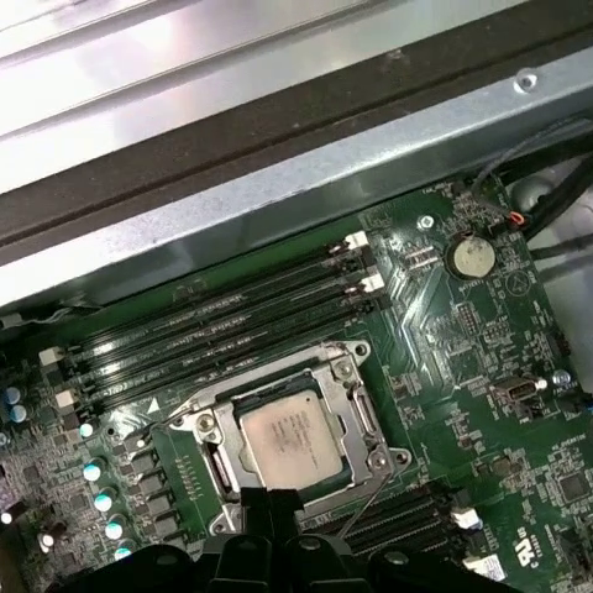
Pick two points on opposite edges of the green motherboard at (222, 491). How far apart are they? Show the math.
Actual size ≈ 28.3 cm
Edge pixels: (19, 561), (573, 371)
Apparent size = sqrt((573 - 19)^2 + (561 - 371)^2) = 586 px
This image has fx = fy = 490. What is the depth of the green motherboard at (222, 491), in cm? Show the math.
Distance = focal length * actual size / apparent size = 490 * 28.3 / 586 = 23.7 cm
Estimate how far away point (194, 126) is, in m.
0.086
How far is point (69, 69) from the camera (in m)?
0.259
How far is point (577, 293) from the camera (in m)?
0.253
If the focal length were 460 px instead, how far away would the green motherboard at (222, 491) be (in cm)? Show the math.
Distance = focal length * actual size / apparent size = 460 * 28.3 / 586 = 22.2 cm
